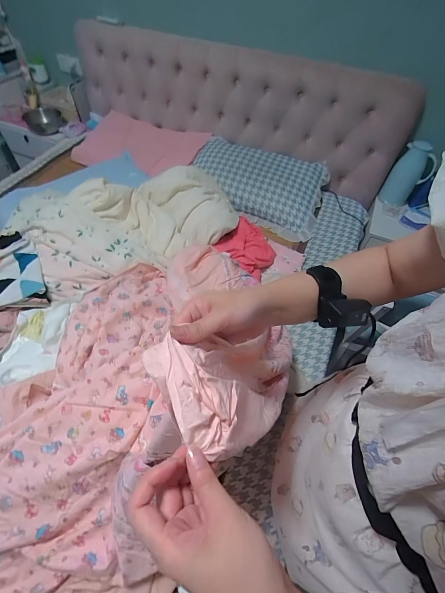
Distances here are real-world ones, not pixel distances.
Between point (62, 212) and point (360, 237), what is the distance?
4.212 ft

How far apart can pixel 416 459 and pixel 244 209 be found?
4.386 ft

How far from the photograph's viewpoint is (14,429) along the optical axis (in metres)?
0.652

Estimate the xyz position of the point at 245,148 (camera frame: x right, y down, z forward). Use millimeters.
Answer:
(122, -777, 1510)

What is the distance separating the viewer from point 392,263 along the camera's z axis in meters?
0.380

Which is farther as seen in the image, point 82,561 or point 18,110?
point 18,110

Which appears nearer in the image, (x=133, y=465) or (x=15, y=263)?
(x=133, y=465)

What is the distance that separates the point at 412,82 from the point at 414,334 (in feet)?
4.827

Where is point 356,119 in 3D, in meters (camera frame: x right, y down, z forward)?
(0.609, -0.807, 1.306)

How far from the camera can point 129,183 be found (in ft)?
4.780

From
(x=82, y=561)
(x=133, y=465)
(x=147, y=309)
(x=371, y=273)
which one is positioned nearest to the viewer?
(x=371, y=273)

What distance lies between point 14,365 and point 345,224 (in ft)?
4.730

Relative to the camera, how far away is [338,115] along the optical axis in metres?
1.358

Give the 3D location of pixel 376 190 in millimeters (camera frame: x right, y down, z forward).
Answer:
(801, -554, 1494)

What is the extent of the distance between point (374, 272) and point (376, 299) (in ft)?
0.131

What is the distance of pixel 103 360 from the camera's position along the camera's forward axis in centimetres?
69.2

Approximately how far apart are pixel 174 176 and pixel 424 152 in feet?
3.662

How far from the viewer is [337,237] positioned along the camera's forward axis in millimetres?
1370

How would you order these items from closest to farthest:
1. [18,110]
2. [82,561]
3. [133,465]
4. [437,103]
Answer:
[133,465] → [82,561] → [437,103] → [18,110]

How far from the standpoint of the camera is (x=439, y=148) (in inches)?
52.40

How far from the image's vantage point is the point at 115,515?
549mm

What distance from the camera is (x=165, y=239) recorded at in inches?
43.56

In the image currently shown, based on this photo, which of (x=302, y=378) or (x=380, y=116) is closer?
(x=302, y=378)
